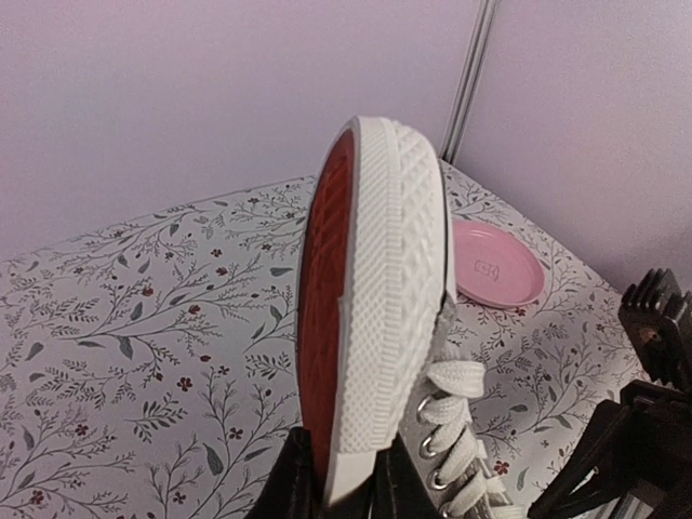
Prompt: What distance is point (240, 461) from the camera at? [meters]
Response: 0.301 m.

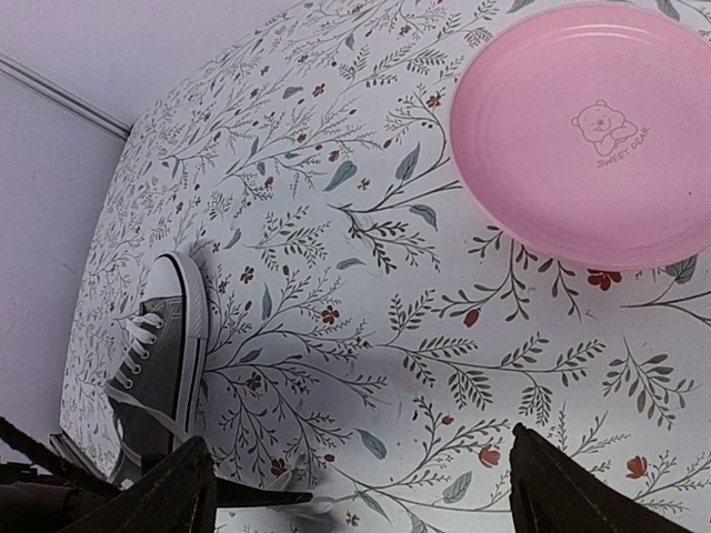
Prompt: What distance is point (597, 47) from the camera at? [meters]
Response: 0.195 m.

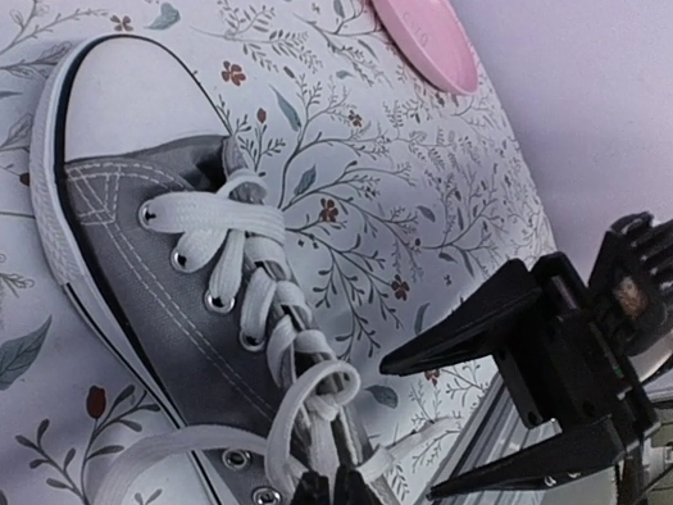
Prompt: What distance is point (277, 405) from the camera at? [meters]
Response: 0.131 m.

